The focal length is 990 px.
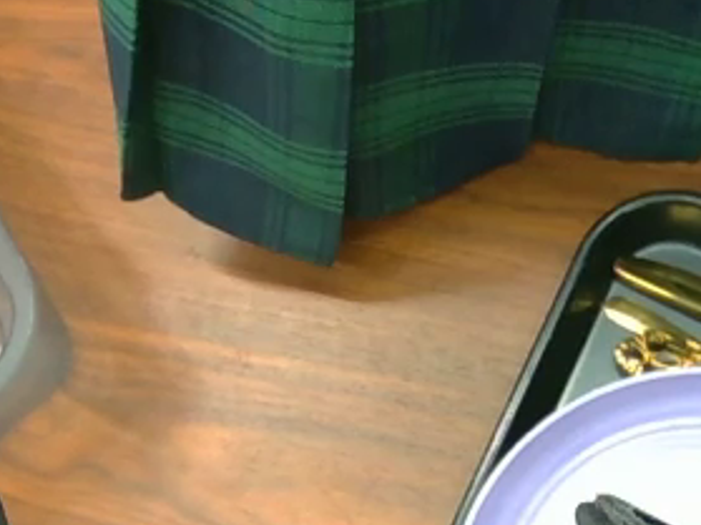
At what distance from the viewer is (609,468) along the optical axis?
0.41m

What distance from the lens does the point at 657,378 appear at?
40.0cm

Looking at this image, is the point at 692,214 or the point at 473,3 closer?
the point at 473,3

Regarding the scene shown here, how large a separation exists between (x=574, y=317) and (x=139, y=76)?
0.21 meters

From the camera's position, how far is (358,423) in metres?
0.46

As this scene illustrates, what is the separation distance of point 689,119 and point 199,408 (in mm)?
255

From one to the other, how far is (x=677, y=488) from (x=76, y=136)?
361 millimetres

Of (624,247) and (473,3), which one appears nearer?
(473,3)

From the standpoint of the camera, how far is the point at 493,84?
407 mm

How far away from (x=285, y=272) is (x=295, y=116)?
0.446 feet

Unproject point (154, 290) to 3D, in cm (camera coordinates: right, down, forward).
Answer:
(-10.1, 1.5, 50.7)

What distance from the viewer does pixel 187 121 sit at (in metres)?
0.40

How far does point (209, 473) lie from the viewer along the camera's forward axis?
46.6 cm

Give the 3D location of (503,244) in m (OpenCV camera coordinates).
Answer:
(0.070, -0.007, 0.466)

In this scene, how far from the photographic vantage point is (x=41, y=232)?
538 mm

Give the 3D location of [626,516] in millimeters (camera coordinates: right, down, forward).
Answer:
(37, 34, 131)

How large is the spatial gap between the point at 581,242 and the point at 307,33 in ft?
0.54

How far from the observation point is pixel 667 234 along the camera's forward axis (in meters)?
0.44

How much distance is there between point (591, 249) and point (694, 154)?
0.210 feet

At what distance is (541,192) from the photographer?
47.0 cm
